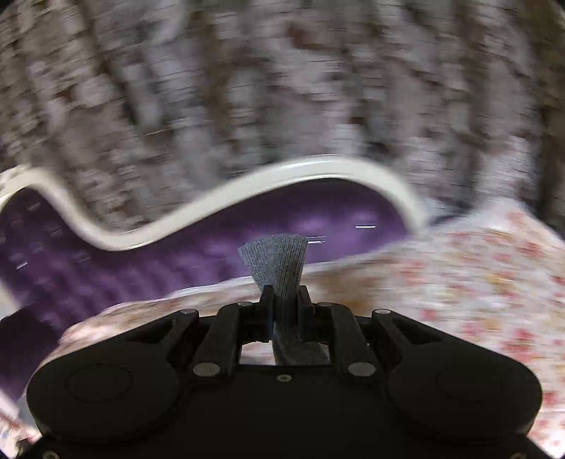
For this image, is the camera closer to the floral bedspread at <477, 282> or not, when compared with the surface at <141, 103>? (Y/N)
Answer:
Y
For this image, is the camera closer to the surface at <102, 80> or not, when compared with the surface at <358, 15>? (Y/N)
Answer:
N
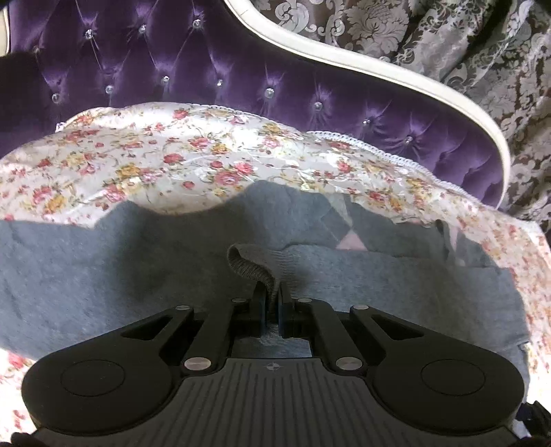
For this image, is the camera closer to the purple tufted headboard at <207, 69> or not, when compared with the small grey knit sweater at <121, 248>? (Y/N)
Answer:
N
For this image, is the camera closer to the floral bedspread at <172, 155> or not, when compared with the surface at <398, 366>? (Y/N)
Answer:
N
